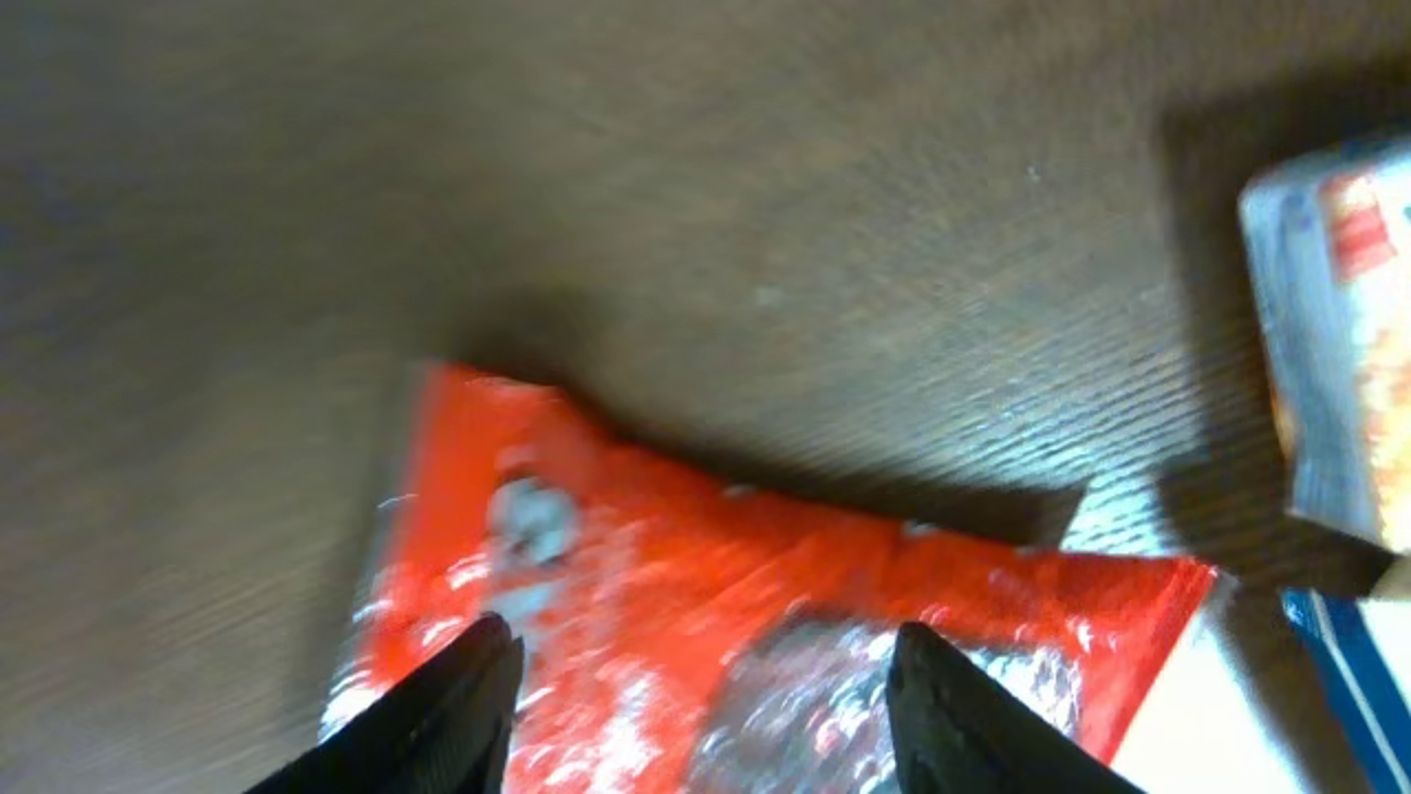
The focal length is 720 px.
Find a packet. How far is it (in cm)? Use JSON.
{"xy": [1326, 208], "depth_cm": 12.7}
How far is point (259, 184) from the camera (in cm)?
15.1
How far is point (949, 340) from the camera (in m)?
0.16
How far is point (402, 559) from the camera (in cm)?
15.7
